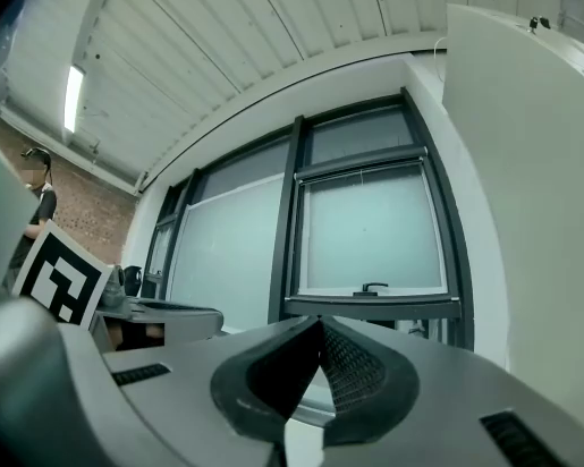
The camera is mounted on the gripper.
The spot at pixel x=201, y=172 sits 233cm from the camera.
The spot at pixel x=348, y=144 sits 120cm from the camera.
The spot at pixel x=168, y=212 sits 264cm from the camera.
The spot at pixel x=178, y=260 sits 186cm from the camera.
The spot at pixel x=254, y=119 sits 153cm from the camera.
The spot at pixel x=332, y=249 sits 94cm from the camera.
